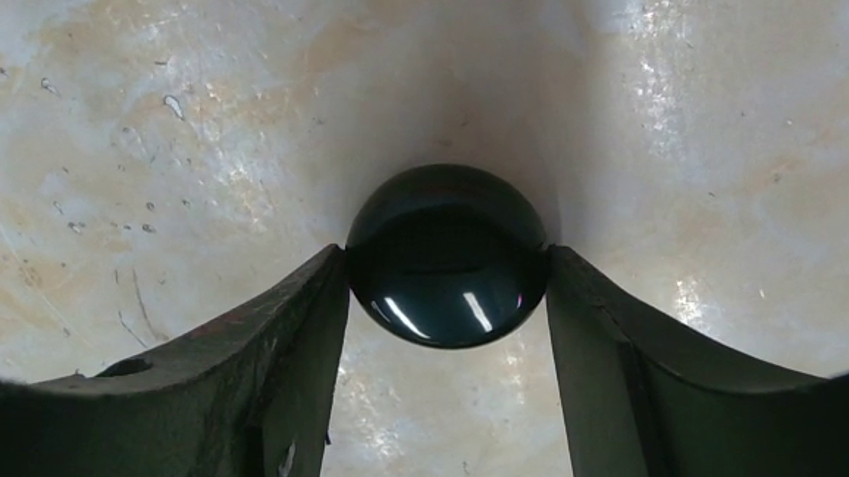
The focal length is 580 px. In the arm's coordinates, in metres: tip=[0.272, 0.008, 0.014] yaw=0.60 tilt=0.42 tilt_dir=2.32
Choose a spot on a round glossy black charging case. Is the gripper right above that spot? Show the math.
Round glossy black charging case: at (447, 256)
Where the gripper would land: (451, 254)
Error right in the image ~ 0.001 m
Error up in the image ~ 0.008 m
Image right, in the arm's axes = (cos(yaw), sin(yaw)) = (cos(0.60), sin(0.60)) = (0.825, 0.565)
Image up, in the arm's axes = (-sin(yaw), cos(yaw)) = (-0.565, 0.825)
Move = error right * image right + error up * image up = 0.001 * (0.825, 0.565) + 0.008 * (-0.565, 0.825) = (-0.004, 0.007) m
Goal = tip + move = (0.272, 0.008) + (-0.004, 0.007) = (0.268, 0.015) m
Length of the move = sqrt((-0.004)**2 + 0.007**2) = 0.008 m
Lined up (within 0.02 m)? 0.008 < 0.02, so yes
